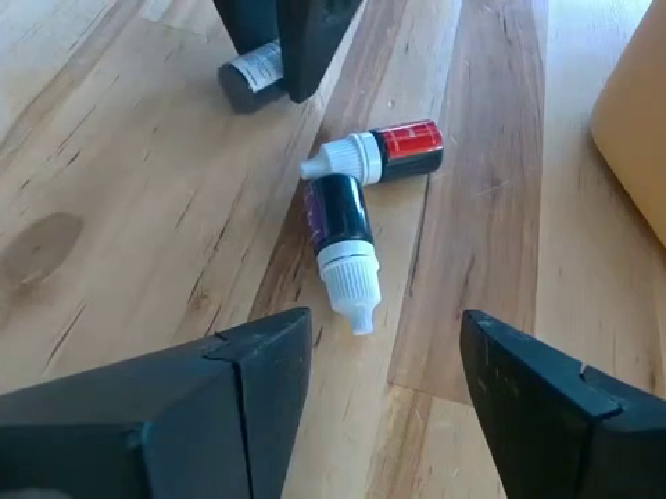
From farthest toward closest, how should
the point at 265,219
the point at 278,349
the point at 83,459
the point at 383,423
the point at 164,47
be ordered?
the point at 164,47, the point at 265,219, the point at 383,423, the point at 278,349, the point at 83,459

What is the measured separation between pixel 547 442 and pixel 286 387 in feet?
0.143

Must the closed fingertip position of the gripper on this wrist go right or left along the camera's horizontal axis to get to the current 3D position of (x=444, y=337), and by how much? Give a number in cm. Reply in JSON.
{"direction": "right", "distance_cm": 2.0}

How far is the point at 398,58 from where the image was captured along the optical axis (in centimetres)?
19.4

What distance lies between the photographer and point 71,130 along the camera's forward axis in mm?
157

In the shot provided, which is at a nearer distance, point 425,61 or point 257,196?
point 257,196

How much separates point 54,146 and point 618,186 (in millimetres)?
209

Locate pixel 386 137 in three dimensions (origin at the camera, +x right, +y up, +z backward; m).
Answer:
(0.018, 0.037, -0.150)

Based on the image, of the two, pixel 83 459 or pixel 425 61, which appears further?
pixel 425 61

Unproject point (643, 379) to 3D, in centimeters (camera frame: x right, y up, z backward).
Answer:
(9.9, -4.1, -13.8)

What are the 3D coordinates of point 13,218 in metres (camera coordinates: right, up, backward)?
(-0.098, 0.010, -0.140)

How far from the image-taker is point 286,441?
0.082m

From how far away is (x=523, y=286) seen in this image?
0.149m

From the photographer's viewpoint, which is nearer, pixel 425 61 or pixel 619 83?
pixel 619 83

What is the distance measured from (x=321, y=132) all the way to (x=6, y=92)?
0.112m

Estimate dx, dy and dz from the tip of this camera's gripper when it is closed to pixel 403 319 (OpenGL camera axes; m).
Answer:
(0.007, -0.003, -0.030)

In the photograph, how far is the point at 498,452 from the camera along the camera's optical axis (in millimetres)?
85

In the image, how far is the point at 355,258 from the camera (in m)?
0.129

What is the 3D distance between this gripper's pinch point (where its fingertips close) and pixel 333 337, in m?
0.030

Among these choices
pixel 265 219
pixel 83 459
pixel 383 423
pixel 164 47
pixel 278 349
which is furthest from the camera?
pixel 164 47

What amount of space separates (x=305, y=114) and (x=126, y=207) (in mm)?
73

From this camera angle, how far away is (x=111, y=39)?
179 mm

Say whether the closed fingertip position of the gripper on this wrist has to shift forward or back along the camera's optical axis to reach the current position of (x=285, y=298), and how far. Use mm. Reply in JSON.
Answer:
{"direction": "forward", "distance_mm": 29}

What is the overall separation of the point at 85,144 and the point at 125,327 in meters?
0.069

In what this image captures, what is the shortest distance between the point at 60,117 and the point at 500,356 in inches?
6.38

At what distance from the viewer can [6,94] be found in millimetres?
161

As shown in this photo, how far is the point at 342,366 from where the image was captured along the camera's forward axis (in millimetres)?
130
